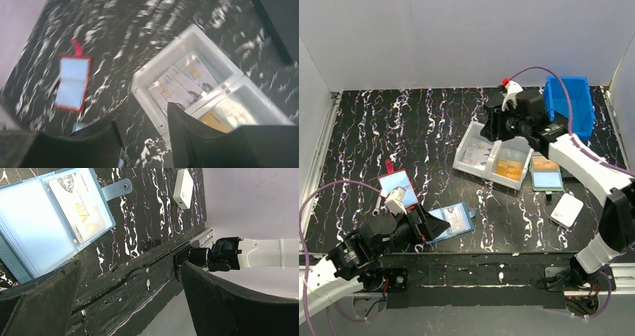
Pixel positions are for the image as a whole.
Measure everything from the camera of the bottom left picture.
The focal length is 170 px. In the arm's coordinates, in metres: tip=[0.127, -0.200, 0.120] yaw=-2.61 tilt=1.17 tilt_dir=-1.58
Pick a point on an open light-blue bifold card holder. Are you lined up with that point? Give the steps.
Open light-blue bifold card holder: pixel (29, 223)
Where the gripper would land if it went straight down: (64, 259)
Gap right in the image: about -0.047 m
Gap up in the image: about 0.040 m
Image right, in the arm's axes = (cos(yaw), sin(yaw)) = (cos(-2.61), sin(-2.61)) = (-0.862, -0.507)
Image up, in the arm's axes = (-sin(yaw), cos(yaw)) = (0.507, -0.862)
Move = gap right * image right + gap up * image up = -0.047 * (-0.862, -0.507) + 0.040 * (0.507, -0.862) = (0.061, -0.011) m
New position = tip + move = (0.127, -0.200) + (0.061, -0.011) = (0.188, -0.211) m
Distance to move = sqrt(0.061^2 + (-0.011)^2) = 0.062 m
Lined up (within 0.02 m)? 0.062 >= 0.02, so no
